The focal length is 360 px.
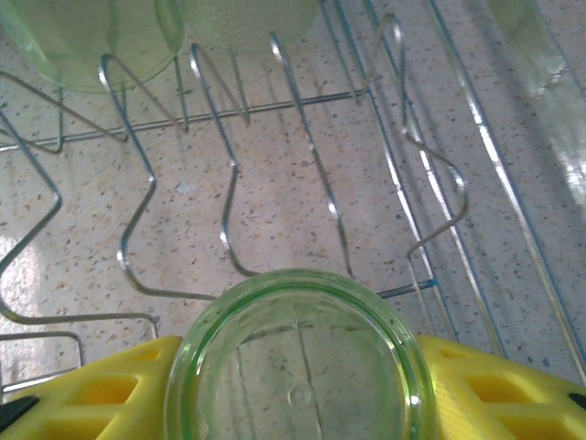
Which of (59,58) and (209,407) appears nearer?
(209,407)

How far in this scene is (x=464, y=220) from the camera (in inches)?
8.34

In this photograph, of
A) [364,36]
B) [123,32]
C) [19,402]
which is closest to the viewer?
[19,402]

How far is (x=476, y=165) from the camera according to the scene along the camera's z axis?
0.735ft

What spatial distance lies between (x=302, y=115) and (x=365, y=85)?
0.166 ft

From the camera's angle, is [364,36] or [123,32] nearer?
[123,32]

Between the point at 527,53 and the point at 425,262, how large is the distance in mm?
116

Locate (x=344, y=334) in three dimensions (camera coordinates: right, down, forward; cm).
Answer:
(1.2, 2.6, 8.5)

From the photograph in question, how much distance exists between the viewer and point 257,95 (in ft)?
0.735

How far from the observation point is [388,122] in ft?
0.746

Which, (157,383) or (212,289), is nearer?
(157,383)

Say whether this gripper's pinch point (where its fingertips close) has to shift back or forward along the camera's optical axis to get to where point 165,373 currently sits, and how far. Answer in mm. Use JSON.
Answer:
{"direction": "back", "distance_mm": 18}

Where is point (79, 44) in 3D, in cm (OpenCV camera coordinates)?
(-9.9, -8.2, 16.3)

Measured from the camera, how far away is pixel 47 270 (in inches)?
7.15

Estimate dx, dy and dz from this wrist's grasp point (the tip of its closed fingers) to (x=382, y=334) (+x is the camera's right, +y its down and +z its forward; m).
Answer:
(0.019, -0.010, -0.012)

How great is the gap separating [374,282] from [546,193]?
0.128m

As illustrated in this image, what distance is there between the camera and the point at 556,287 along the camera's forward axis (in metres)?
0.204

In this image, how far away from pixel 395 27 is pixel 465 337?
0.686ft

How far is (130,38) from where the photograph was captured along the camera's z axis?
0.170 metres

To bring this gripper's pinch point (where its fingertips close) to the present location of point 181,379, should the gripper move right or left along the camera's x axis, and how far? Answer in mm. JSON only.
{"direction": "left", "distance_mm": 25}

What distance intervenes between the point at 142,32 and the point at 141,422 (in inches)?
6.82

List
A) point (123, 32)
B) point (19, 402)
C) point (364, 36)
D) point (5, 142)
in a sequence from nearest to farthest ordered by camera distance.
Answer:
point (19, 402) → point (123, 32) → point (5, 142) → point (364, 36)

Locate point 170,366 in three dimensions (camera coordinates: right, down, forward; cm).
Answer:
(-2.7, 3.1, 7.7)

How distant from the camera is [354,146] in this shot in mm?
220

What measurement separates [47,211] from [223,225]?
0.095m

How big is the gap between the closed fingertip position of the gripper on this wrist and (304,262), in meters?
0.103

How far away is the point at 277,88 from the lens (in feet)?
0.746
